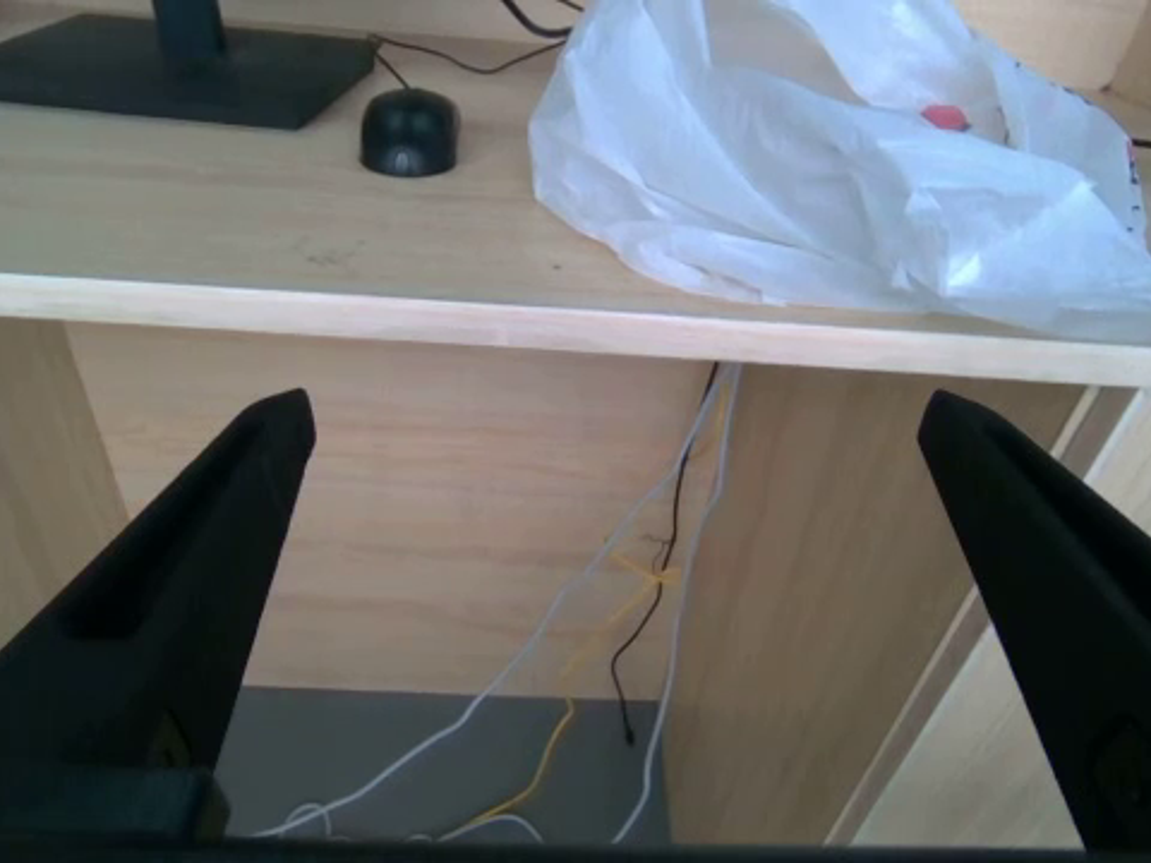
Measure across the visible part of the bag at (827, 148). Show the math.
Actual size: about 27.8 cm
Endpoints: (533, 117), (1137, 182)
Apparent size = sqrt((1137 - 533)^2 + (182 - 117)^2) = 607 px
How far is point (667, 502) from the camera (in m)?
0.915
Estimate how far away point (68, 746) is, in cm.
6.5
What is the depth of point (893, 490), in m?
0.505
